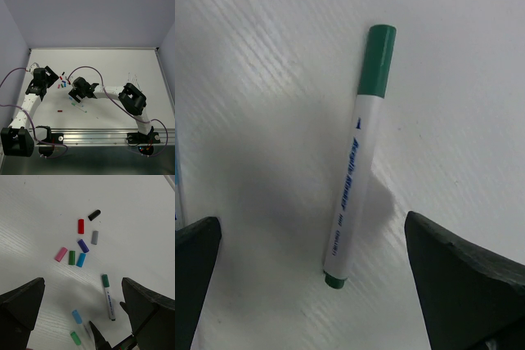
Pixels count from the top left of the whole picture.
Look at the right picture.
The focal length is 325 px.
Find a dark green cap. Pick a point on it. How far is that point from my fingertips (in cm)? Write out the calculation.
Where the fingertips would meet: pixel (311, 221), depth ≈ 14.9 cm
Dark green cap: pixel (377, 60), depth ≈ 14.1 cm
Ahead = object depth - fingertip depth = 14.1 - 14.9 = -0.8 cm
Right of the fingertips ≈ 2.9 cm
Down from the fingertips ≈ -7.1 cm
Straight-line distance = √(ahead² + right² + down²) = √((-0.8)² + 2.9² + (-7.1)²) = 7.7 cm
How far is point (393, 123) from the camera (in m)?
0.157
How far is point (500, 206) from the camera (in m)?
0.175
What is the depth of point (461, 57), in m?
0.156
